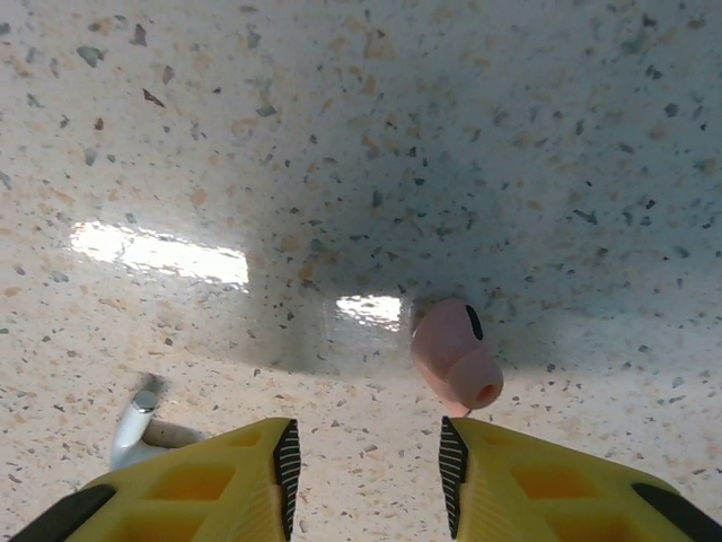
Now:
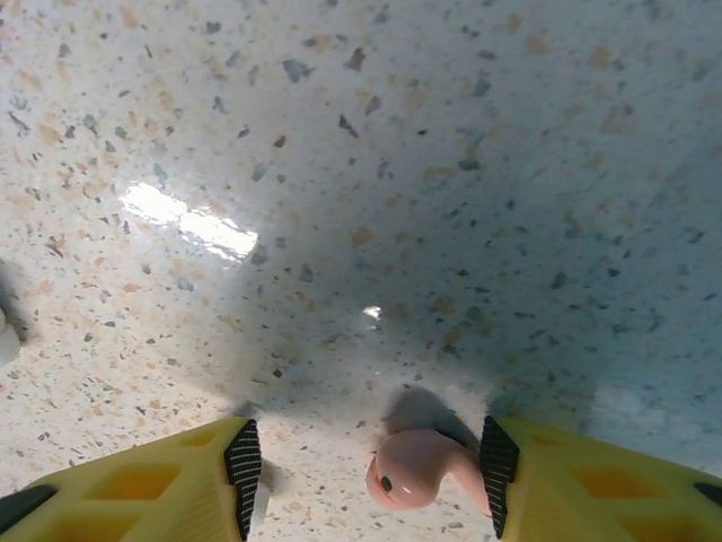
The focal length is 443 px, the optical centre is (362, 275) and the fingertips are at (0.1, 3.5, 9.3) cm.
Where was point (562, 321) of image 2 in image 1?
[392, 235]
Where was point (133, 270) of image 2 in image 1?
[8, 274]
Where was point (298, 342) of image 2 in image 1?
[177, 308]
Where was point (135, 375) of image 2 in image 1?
[43, 375]
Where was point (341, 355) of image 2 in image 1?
[217, 311]
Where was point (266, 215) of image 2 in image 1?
[110, 195]
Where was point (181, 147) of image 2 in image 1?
[12, 147]
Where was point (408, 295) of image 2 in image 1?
[255, 241]
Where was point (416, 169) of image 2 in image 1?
[224, 125]
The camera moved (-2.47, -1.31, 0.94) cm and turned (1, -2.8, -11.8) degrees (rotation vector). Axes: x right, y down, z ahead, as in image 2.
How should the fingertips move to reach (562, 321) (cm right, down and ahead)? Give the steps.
In image 1: (392, 235)
Lens distortion: small
With the camera's turn undone = (392, 235) rotated by (-1, 2.8, 11.8) degrees = (420, 252)
Disparity in x = 420 - 562 = -142 px
Pixels from centre = 420 - 362 = 58 px
Depth = (focal length * move right - pixels from centre * move ahead) / disparity = (443 * (-2.47) - 58 * 0.94) / (-142) = (-1094.21 - 54.52) / (-142) = -1148.73 / (-142) = 8.1 cm
Right of the camera = (x - centre x) * depth / focal length = (562 - 362) * 8.1 / 443 = 3.7 cm
Down from the camera = (y - centre y) * depth / focal length = (321 - 275) * 8.1 / 443 = 0.8 cm
From the fingertips = (right, down, depth) - fingertips = (3.7, 0.8, 8.1) - (0.1, 3.5, 9.3) = (3.6, -2.7, -1.2) cm
Between the fingers? no
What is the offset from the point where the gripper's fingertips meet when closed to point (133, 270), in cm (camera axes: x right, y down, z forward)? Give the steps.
In image 1: (8, 274)
Lens distortion: small
With the camera's turn undone = (8, 274) rotated by (-1, 2.8, 11.8) degrees = (49, 214)
Disparity in x = 49 - 133 = -84 px
Pixels from centre = 49 - 362 = -313 px
Depth = (focal length * move right - pixels from centre * move ahead) / disparity = (443 * (-2.47) - (-313) * 0.94) / (-84) = (-1094.21 - (-294.22)) / (-84) = -799.99 / (-84) = 9.5 cm
Right of the camera = (x - centre x) * depth / focal length = (133 - 362) * 9.5 / 443 = -4.9 cm
Down from the camera = (y - centre y) * depth / focal length = (270 - 275) * 9.5 / 443 = -0.1 cm
From the fingertips = (right, down, depth) - fingertips = (-4.9, -0.1, 9.5) - (0.1, 3.5, 9.3) = (-5.0, -3.6, 0.2) cm
Between the fingers? no
